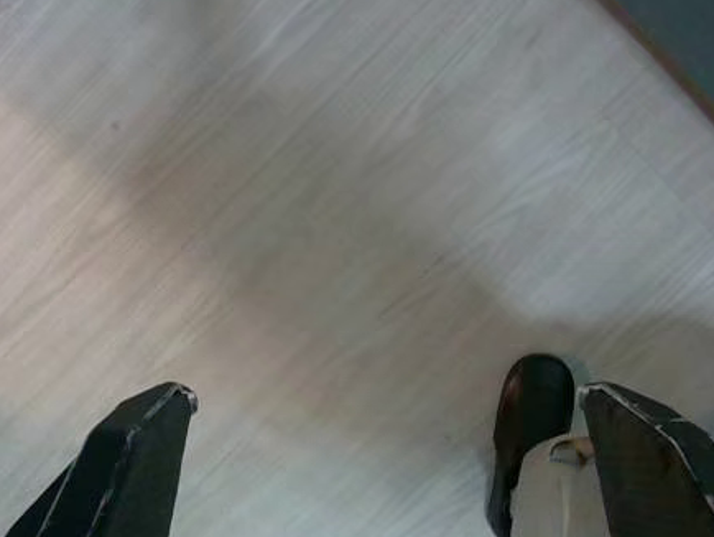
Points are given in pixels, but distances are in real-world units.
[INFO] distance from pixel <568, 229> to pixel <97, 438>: 590 mm
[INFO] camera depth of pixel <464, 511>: 631 mm
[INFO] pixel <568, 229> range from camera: 625 mm
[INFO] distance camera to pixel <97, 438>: 84 mm
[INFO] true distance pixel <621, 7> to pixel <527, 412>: 377 mm
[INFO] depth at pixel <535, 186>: 627 mm
